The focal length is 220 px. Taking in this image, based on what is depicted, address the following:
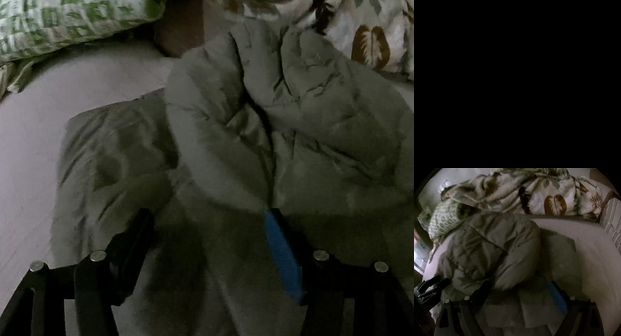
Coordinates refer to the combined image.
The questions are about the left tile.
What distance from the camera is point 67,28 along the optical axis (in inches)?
9.89

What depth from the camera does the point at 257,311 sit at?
0.344 ft

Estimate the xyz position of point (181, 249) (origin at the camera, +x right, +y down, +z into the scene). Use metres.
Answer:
(-0.015, 0.048, 0.123)

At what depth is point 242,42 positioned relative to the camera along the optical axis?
0.18 metres

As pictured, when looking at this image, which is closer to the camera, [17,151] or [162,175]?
[162,175]

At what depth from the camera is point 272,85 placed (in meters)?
0.17

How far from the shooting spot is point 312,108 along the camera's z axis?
151 millimetres

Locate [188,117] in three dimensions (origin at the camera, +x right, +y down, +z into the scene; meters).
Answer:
(-0.014, -0.038, 0.164)

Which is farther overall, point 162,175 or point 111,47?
point 111,47

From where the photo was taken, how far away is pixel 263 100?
0.17m

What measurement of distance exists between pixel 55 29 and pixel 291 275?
42.5 cm

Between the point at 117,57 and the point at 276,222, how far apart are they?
0.39m

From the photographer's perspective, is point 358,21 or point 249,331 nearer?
point 249,331

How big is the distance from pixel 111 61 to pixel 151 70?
0.08 m

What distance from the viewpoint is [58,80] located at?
30.7 centimetres

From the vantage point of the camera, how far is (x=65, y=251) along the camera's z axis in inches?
5.01

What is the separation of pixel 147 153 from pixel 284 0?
35.9 centimetres
